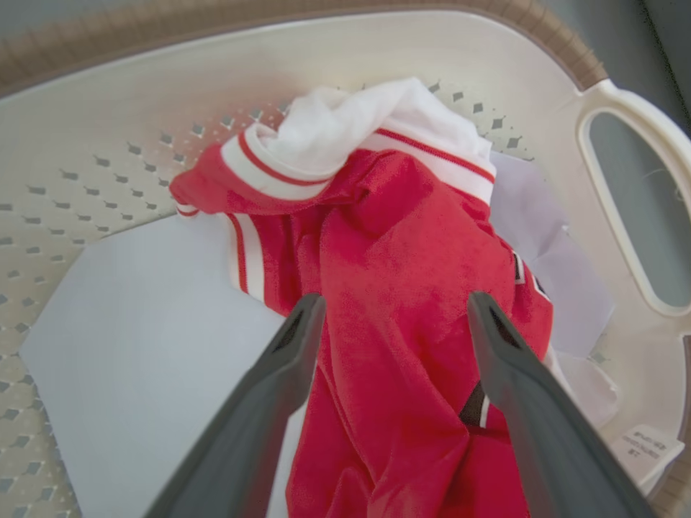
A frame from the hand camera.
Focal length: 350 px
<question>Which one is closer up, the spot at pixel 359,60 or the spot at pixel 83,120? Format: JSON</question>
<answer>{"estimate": "spot at pixel 83,120"}</answer>
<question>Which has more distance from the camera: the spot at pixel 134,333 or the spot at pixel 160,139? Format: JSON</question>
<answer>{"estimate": "spot at pixel 134,333"}</answer>
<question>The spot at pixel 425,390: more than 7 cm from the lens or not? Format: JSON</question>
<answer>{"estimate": true}</answer>
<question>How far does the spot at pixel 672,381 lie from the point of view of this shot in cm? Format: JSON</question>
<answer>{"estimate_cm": 12.7}</answer>
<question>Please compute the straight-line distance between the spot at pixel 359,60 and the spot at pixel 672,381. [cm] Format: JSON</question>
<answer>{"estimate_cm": 19.1}</answer>
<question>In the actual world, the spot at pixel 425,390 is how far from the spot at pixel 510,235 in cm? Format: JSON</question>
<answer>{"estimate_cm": 9.7}</answer>
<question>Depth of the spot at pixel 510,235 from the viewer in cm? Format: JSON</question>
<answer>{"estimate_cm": 17.7}</answer>
